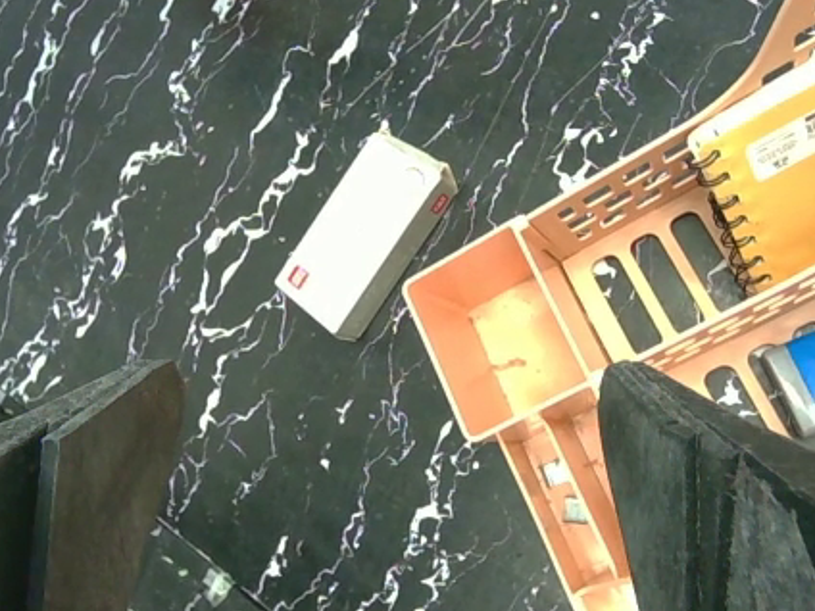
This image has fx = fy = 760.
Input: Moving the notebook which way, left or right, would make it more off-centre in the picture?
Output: right
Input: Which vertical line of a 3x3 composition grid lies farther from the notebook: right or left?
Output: left
